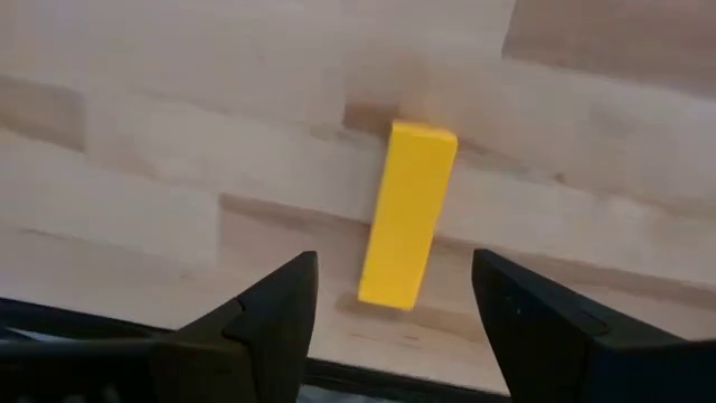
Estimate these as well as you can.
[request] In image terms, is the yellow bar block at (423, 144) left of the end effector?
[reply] no
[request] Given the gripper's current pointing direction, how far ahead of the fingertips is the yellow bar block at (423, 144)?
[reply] The yellow bar block at (423, 144) is 56 mm ahead.
